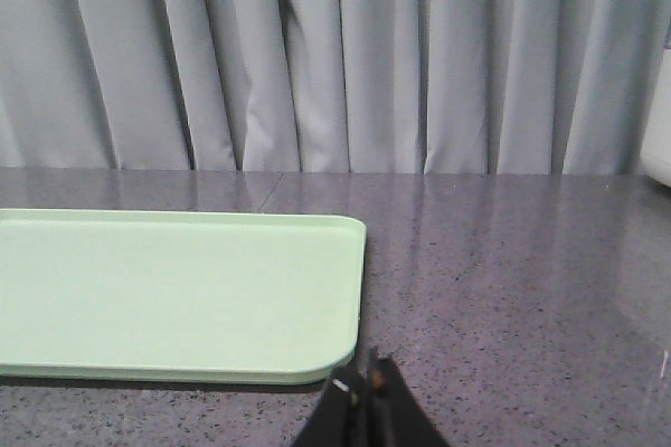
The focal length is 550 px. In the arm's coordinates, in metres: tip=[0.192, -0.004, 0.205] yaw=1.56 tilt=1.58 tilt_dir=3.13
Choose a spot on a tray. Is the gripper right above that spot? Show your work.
Tray: pixel (123, 295)
Going straight down, the gripper lands: below the image
Offset right in the image ≈ -0.170 m
Offset up in the image ≈ 0.254 m
Image right, in the arm's axes = (cos(yaw), sin(yaw)) = (cos(1.56), sin(1.56)) = (0.011, 1.000)
Image up, in the arm's axes = (-sin(yaw), cos(yaw)) = (-1.000, 0.011)
Move = offset right * image right + offset up * image up = -0.170 * (0.011, 1.000) + 0.254 * (-1.000, 0.011) = (-0.256, -0.167) m
Target = tip + move = (0.192, -0.004) + (-0.256, -0.167) = (-0.064, -0.171) m
Distance to move = sqrt((-0.256)^2 + (-0.167)^2) = 0.306 m
Lined up (within 0.02 m)? 0.306 >= 0.02, so no
